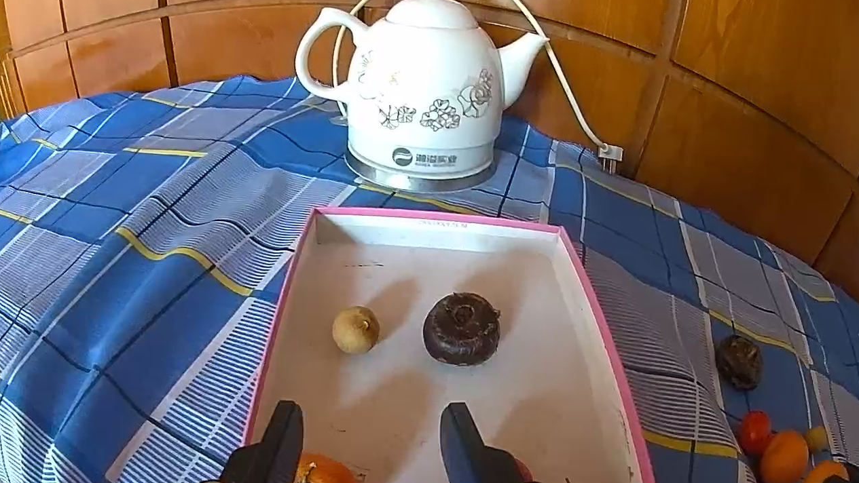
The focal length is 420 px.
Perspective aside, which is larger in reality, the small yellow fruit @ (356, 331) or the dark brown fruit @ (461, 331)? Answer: dark brown fruit
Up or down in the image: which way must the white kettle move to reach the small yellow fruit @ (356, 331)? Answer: down
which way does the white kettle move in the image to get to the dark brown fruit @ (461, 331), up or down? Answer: down
